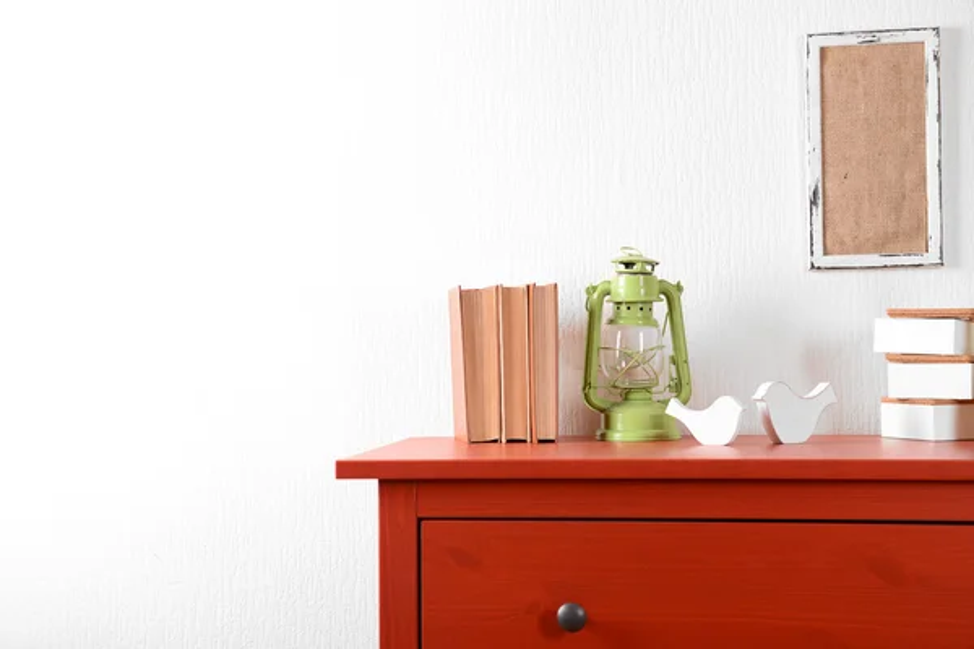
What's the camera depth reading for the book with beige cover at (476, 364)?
2.03 m

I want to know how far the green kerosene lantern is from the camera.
2.04 m

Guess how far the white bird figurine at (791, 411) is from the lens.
1.93 m

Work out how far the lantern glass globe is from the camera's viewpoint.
2.04 m

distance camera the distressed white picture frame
2.13 m

